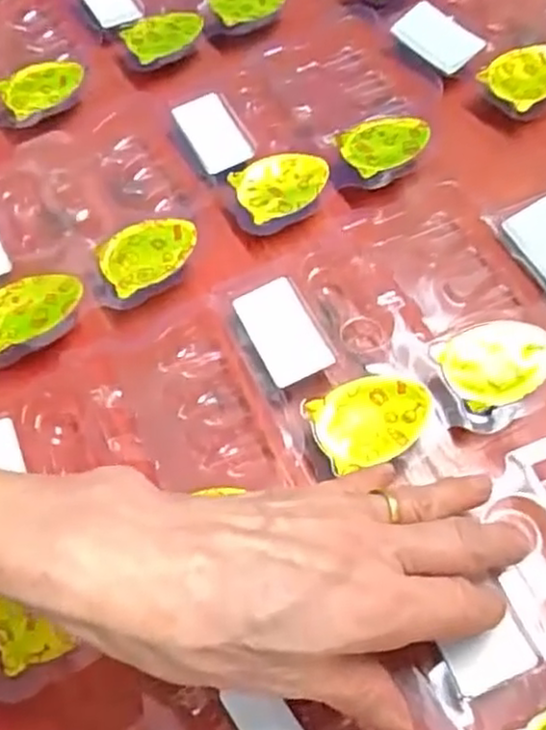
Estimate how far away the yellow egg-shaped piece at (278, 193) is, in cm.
38.4
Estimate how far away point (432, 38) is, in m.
0.440
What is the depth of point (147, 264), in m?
0.361
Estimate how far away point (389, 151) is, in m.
0.389
